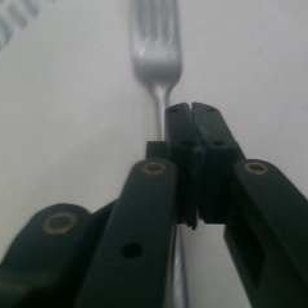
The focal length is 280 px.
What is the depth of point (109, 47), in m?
0.131
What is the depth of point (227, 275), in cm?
12.4
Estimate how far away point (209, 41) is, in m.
0.141
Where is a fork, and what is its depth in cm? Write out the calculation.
Position in the image: (158, 58)
Edge pixels: (134, 69), (181, 69)
Apparent size = 181 - 134 = 47 px
True size ~ 2.3 cm
Distance = focal length * true size / apparent size = 280 * 2.3 / 47 = 13.7 cm
